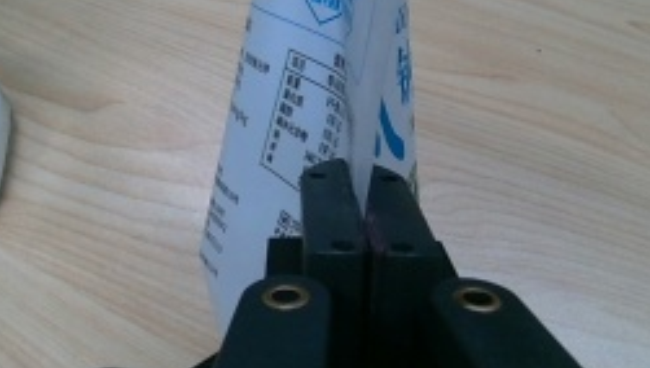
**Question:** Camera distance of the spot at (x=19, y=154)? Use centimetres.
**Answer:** The spot at (x=19, y=154) sits about 25 centimetres away.

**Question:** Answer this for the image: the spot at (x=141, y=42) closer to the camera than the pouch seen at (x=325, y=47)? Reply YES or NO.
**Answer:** NO.

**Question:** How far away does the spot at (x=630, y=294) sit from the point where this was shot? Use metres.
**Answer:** Roughly 0.21 metres from the viewpoint.

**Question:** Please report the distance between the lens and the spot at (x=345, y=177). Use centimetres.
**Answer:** The depth is 11 centimetres.

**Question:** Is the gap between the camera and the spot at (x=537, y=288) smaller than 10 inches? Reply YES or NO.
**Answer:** YES.

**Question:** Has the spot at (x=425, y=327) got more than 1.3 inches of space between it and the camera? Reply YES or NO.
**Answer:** YES.

